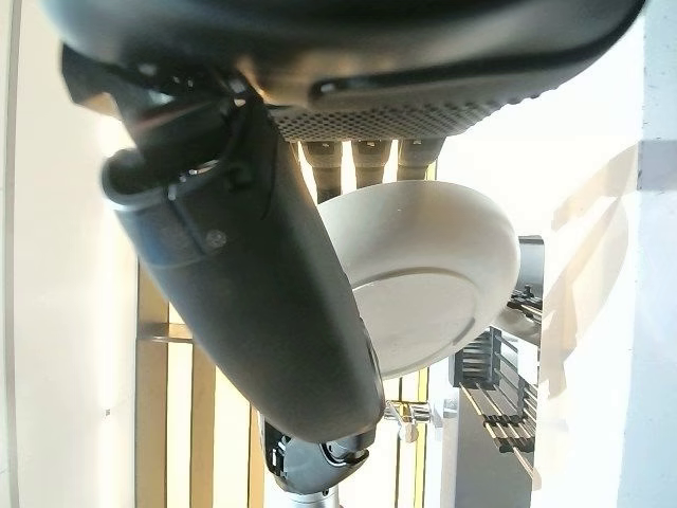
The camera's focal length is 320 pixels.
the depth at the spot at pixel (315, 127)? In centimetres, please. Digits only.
7.8
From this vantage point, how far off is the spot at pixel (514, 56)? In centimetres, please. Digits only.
4.5
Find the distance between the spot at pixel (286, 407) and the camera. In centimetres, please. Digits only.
8.1
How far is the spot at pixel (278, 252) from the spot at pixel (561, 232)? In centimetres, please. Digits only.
26.3
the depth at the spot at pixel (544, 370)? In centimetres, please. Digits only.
26.3
